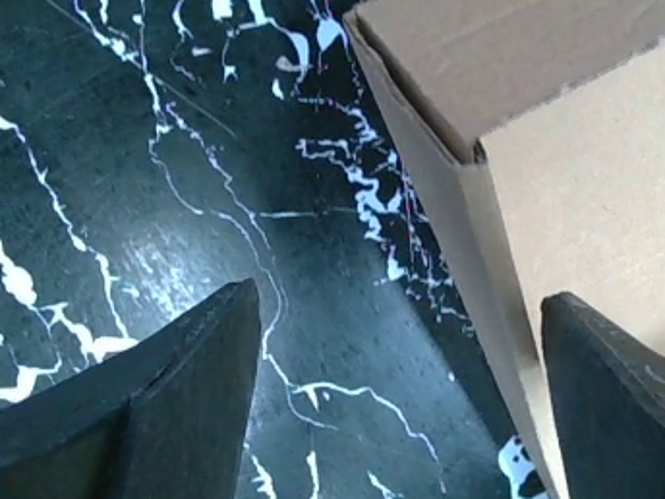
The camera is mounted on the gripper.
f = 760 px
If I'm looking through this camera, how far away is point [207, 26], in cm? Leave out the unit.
23.8
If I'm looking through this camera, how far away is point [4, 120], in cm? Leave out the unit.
24.2
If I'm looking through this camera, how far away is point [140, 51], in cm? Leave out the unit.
23.9
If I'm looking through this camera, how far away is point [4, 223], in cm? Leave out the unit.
24.9
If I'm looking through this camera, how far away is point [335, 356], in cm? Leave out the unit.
26.4
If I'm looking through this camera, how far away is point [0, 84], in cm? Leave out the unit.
24.0
